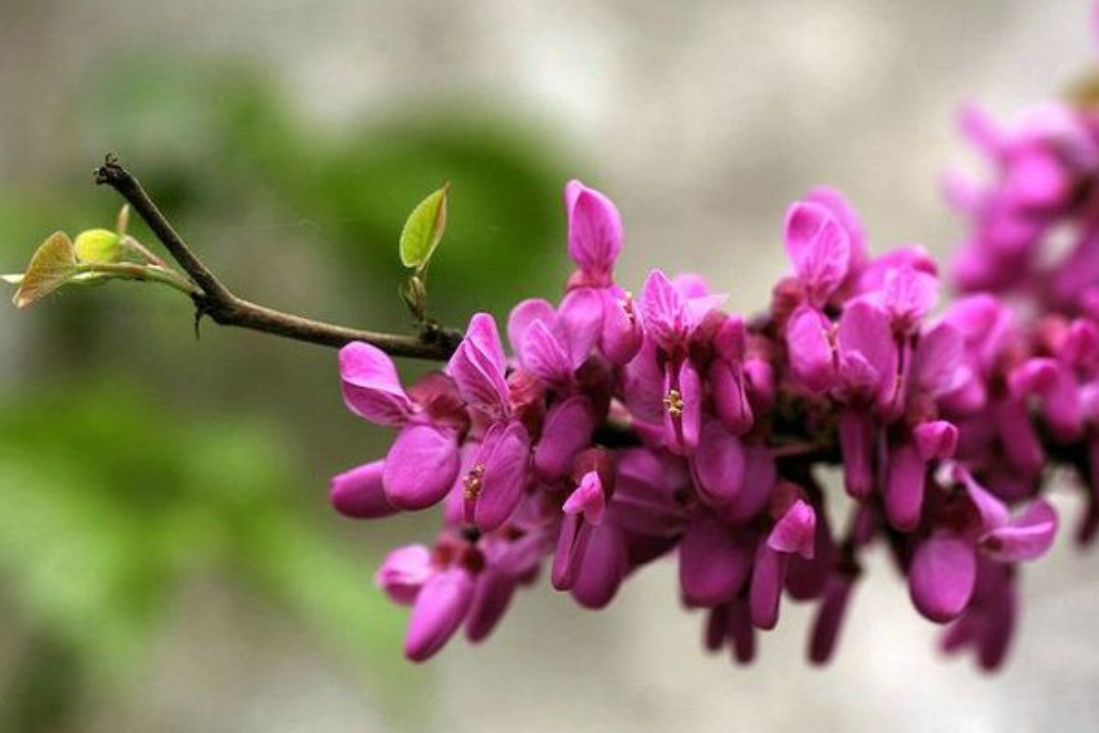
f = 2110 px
[request] The pink flower @ [416, 422] is how far from the camera? [centimeters]
[reply] 19.5 cm from the camera.
[request] The spot at pixel [667, 486] is how far from the camera? [centimeters]
[reply] 20.3 cm from the camera.
[request] The spot at pixel [656, 372] is how far from the camera? [centimeters]
[reply] 19.5 cm from the camera.
